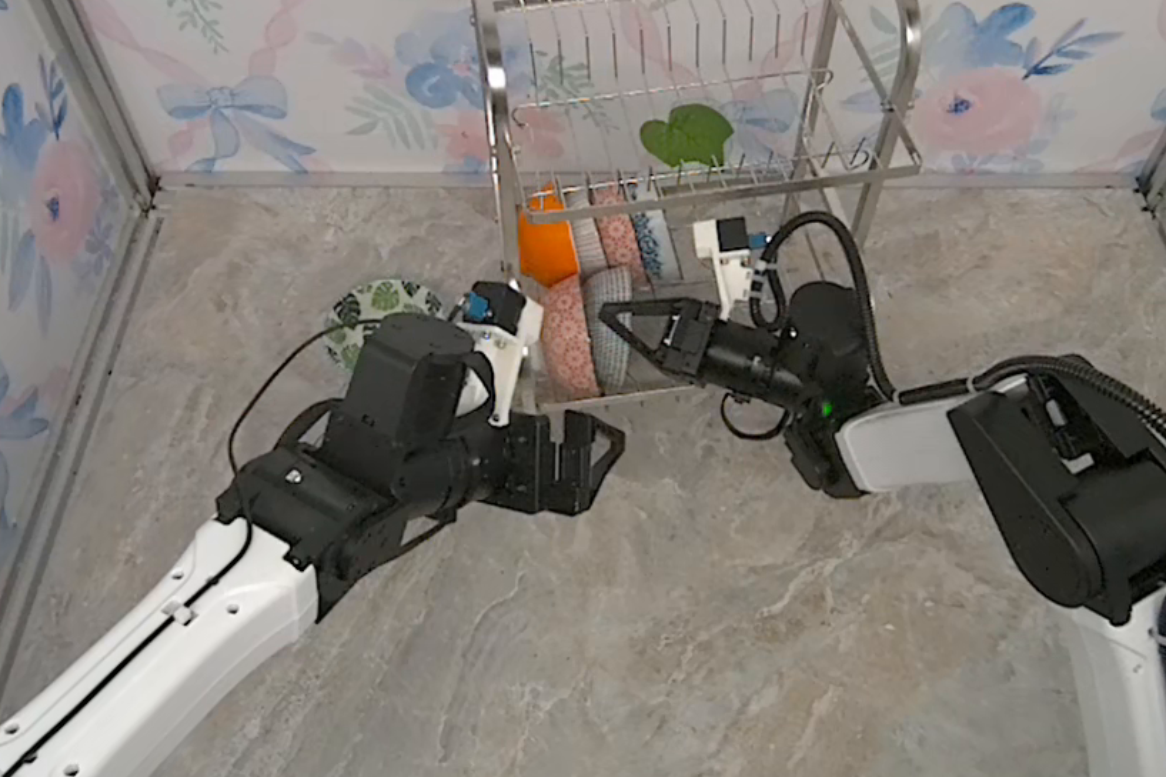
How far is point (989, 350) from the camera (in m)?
1.089
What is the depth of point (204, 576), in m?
0.513
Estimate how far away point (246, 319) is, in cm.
110.8
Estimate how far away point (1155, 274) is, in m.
1.152
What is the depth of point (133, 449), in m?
1.012
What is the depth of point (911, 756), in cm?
83.9
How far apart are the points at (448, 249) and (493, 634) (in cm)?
44.0
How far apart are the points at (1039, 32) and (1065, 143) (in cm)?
17.6
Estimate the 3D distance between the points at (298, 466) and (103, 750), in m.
0.171
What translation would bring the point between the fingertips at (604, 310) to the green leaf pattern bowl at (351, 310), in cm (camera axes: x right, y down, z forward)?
-24.9, 0.2, 12.6
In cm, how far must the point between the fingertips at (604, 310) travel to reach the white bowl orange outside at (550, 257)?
10.2
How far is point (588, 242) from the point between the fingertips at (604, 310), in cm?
9.5
